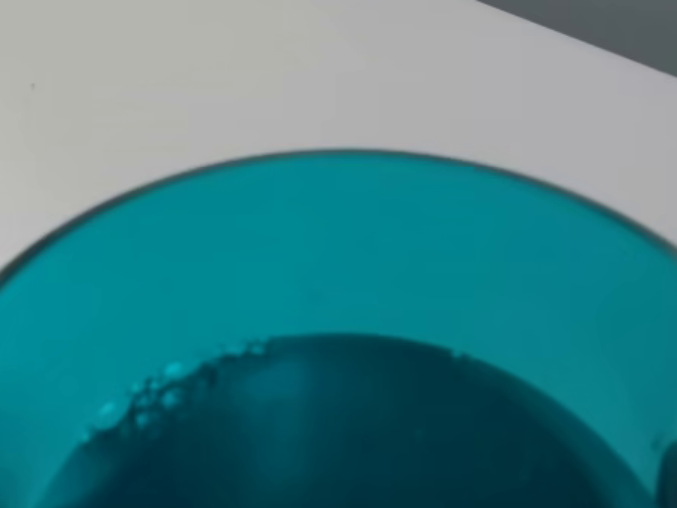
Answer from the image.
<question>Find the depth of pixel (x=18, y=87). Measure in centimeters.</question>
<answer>27.4 centimeters</answer>
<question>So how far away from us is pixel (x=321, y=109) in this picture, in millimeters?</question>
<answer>264 millimeters</answer>
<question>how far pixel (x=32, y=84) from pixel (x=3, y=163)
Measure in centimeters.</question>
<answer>3.9 centimeters</answer>
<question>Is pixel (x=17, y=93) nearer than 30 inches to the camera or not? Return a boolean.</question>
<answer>True</answer>
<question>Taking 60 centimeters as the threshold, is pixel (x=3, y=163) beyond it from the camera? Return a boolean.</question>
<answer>False</answer>
